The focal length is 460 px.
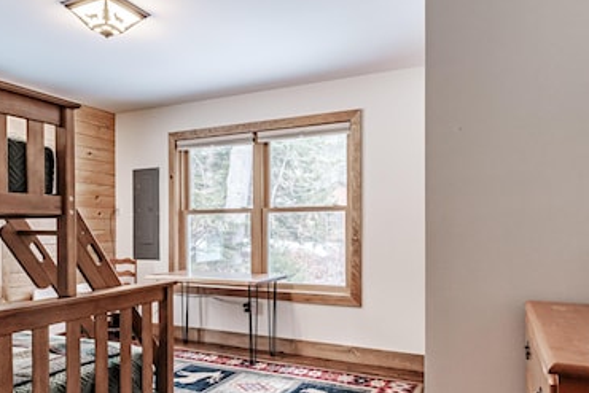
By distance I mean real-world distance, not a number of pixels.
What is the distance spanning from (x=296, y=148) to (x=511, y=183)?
2.77 metres

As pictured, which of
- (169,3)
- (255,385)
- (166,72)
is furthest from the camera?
(166,72)

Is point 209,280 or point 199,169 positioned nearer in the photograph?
point 209,280

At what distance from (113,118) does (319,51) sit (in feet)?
8.50

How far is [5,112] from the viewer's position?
145 cm

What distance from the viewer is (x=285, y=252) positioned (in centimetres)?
419

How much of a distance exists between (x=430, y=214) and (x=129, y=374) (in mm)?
1351

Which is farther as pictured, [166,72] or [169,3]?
[166,72]

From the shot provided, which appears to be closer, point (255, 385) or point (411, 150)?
point (255, 385)

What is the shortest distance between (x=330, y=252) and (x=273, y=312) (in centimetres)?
75

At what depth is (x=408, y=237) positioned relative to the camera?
3691mm

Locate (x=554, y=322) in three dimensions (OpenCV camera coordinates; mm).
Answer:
(658, 323, 1192)

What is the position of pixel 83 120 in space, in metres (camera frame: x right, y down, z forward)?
(-2.08, -0.74, 4.51)

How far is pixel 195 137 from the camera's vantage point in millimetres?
4481

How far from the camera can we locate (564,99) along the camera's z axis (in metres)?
1.51

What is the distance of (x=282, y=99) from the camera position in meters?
4.18

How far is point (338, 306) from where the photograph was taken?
387 centimetres

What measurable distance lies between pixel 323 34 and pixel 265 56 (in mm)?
529

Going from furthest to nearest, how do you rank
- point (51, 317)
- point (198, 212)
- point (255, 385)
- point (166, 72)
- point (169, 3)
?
point (198, 212), point (166, 72), point (255, 385), point (169, 3), point (51, 317)

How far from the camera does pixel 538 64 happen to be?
1.55m

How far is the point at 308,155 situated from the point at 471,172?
263 cm

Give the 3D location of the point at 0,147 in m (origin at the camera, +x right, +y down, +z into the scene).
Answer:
(-0.93, -0.15, 1.42)

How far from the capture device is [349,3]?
2697 millimetres
